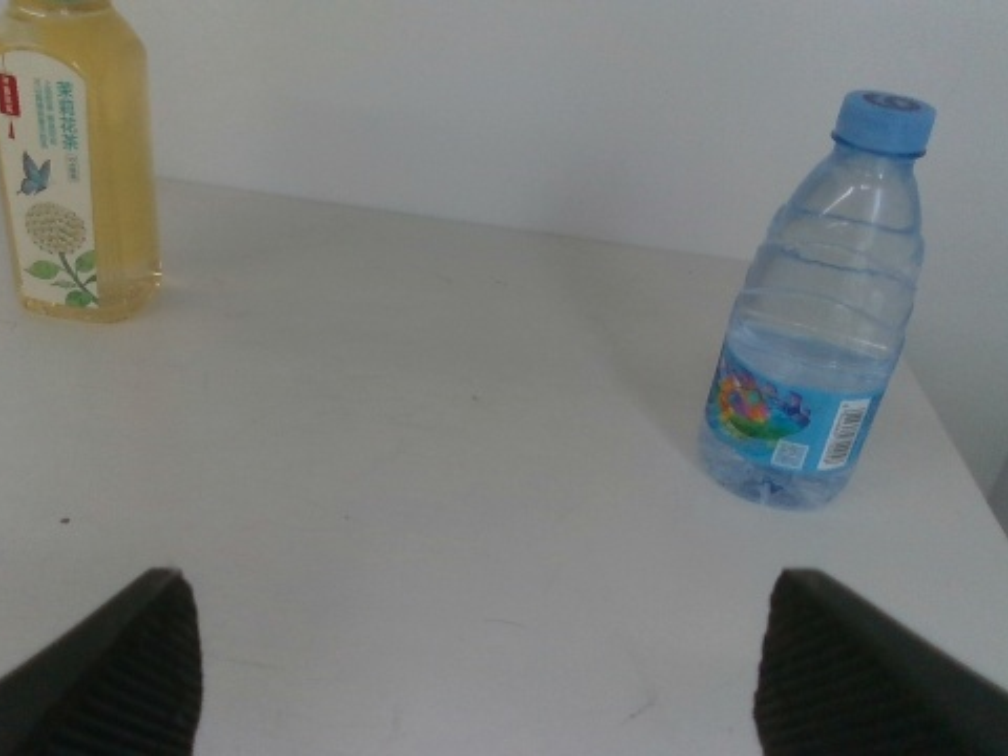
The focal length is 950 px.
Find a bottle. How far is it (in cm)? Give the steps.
Position in the image: (822, 311)
Opposite edges: (748, 499), (908, 99)
Size in the image = √((908 − 748)² + (499 − 99)²) = 431 px
Physical size ≈ 16.6 cm
Distance = focal length × physical size ÷ size in the image = 950 × 16.6 ÷ 431 = 36.6 cm
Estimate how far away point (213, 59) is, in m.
0.604
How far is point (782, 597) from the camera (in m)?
0.111
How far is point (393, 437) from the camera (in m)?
0.422
